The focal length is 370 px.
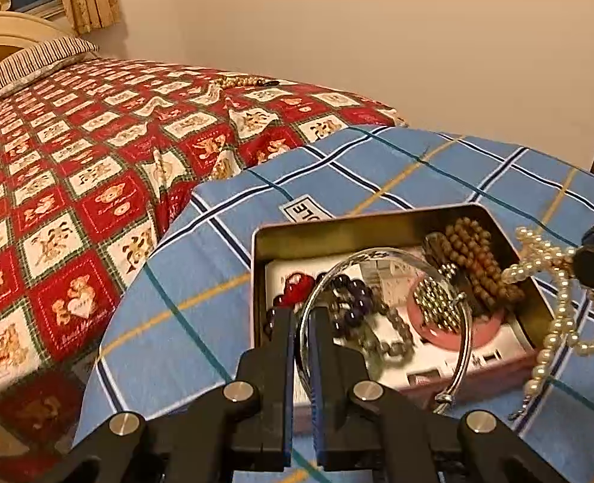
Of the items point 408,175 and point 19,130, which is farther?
point 19,130

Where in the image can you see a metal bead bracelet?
(437,302)

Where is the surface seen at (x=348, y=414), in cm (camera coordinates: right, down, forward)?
(1.2, 4.0, 7.7)

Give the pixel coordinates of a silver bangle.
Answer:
[464, 338]

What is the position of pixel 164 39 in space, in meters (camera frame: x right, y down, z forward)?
(-0.865, -1.297, 2.020)

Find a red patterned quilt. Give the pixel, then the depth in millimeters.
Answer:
[24, 200], 431 millimeters

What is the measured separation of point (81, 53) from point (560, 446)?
2.00 metres

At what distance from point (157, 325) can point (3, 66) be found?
177.8cm

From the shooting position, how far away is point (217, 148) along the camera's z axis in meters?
0.47

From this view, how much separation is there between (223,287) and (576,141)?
1.30 m

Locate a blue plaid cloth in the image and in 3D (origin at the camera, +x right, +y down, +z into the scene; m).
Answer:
(197,284), at (-0.081, 0.036, 0.294)

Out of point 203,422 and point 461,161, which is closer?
point 203,422

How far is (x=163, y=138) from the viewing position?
50.8 centimetres

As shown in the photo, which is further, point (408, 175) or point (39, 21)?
point (39, 21)

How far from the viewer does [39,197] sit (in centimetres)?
43.0

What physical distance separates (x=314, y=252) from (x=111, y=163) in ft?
1.14

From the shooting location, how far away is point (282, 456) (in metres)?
0.07

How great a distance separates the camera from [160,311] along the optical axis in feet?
0.90

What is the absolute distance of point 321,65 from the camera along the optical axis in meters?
1.53

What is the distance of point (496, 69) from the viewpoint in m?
1.04

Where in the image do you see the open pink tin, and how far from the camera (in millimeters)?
[353, 224], 291 millimeters

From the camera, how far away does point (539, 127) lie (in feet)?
3.46
